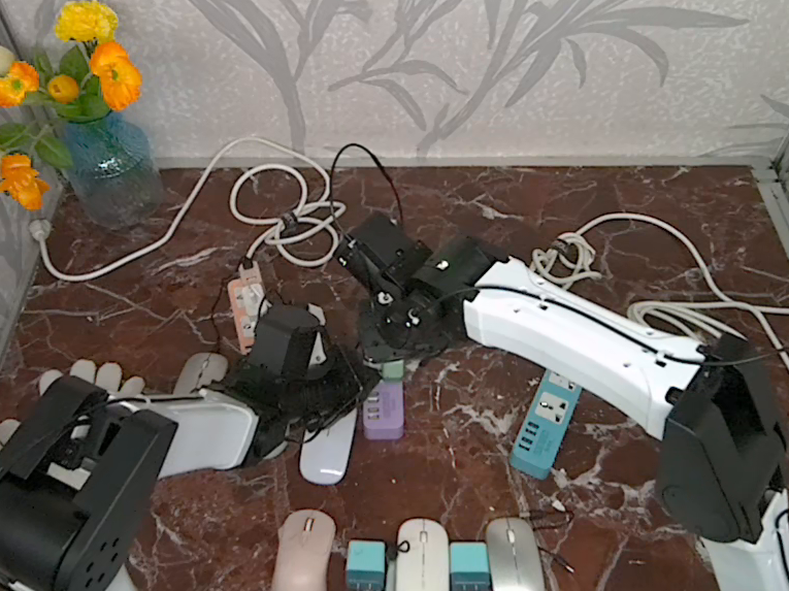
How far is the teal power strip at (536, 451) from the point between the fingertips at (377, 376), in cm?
21.0
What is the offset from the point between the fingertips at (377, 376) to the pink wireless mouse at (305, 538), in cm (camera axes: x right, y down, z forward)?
-7.7, 15.4, -11.9
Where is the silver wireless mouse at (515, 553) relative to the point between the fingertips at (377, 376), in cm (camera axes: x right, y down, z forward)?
15.2, 16.9, -12.0
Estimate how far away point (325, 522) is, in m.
0.855
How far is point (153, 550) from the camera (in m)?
0.851
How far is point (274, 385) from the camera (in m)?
0.754
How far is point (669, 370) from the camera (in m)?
0.528
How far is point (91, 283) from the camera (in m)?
1.086
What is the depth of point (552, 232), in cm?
113.8
